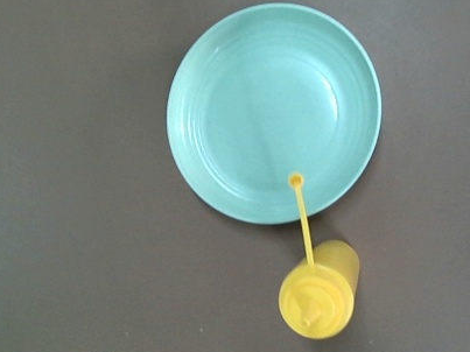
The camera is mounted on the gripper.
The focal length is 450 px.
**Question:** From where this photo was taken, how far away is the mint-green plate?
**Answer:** Approximately 42.6cm

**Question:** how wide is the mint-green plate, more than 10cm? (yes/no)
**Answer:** Yes

